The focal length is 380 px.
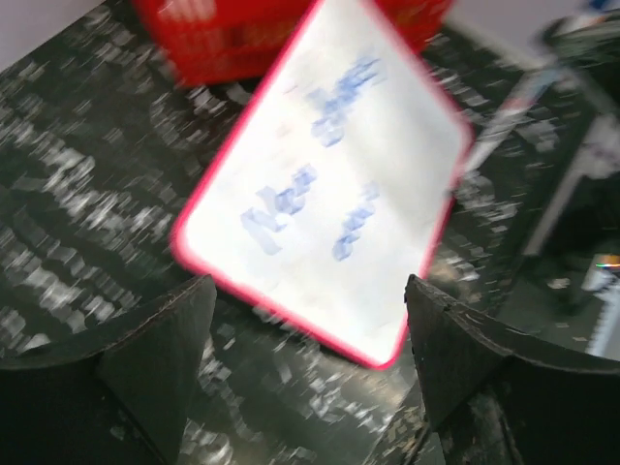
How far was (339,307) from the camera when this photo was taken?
373 millimetres

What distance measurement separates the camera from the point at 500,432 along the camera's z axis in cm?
7.4

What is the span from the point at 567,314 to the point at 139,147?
1.962 ft

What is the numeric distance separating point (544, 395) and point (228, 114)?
1.770 feet

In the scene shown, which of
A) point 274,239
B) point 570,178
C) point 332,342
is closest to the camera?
point 274,239

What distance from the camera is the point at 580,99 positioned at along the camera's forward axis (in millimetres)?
603

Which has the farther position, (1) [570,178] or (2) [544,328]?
(1) [570,178]

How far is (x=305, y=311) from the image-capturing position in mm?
348

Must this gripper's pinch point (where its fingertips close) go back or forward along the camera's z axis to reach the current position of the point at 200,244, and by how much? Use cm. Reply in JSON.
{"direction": "forward", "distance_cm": 13.9}

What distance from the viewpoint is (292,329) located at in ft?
1.454

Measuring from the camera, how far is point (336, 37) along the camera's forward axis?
37.8cm

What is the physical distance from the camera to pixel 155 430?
0.095 m

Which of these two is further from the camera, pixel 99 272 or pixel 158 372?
pixel 99 272

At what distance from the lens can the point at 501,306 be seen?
472 millimetres

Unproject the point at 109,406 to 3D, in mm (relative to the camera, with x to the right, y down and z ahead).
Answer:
(-40, 34, 74)

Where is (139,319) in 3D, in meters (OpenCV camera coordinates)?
(-0.044, 0.021, 0.097)

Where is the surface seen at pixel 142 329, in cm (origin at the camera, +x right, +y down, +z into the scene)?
(-4.0, 2.2, 9.0)

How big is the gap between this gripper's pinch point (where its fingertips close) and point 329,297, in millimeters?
222

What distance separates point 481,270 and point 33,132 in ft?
2.049

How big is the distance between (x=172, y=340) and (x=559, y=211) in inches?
22.66

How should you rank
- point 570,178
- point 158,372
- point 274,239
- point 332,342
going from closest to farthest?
point 158,372
point 274,239
point 332,342
point 570,178

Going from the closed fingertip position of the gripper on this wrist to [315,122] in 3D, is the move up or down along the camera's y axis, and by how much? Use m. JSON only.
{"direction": "up", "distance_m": 0.128}

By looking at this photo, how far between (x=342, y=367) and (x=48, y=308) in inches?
13.54

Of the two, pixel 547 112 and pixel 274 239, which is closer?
pixel 274 239

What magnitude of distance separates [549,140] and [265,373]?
0.531 metres

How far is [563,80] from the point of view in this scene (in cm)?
60.8

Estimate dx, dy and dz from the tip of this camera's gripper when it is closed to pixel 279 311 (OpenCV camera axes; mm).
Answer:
(-26, 47, 182)
